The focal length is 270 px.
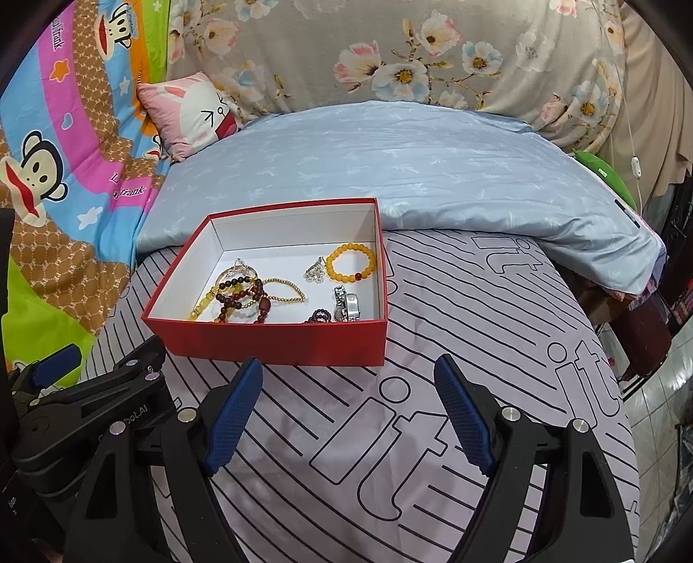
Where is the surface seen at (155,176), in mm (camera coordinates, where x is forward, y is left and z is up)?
(499, 483, 288)

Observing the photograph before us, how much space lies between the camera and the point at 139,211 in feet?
1.310

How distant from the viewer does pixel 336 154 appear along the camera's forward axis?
20.30 inches

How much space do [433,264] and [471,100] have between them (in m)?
0.960

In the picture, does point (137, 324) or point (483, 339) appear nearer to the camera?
point (483, 339)

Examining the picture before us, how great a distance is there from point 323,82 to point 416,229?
85.3cm

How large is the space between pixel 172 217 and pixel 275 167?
22.7cm

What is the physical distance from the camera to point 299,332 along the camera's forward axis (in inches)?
7.47

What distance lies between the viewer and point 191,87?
61.0 centimetres

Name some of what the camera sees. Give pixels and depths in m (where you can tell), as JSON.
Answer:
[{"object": "dark purple bead strand", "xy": [319, 316]}, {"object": "orange bead bracelet", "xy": [349, 263]}, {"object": "silver watch", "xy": [346, 303], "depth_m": 0.256}]

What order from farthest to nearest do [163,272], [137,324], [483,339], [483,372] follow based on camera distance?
[163,272]
[137,324]
[483,339]
[483,372]

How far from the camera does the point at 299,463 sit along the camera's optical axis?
17.2 centimetres

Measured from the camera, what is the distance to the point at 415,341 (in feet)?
0.787

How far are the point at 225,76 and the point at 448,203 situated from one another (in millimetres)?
1028

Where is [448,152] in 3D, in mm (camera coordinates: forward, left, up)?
(520, -228, 315)

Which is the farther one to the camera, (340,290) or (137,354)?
(340,290)

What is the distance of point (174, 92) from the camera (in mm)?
556

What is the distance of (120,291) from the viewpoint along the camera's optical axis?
0.337 m
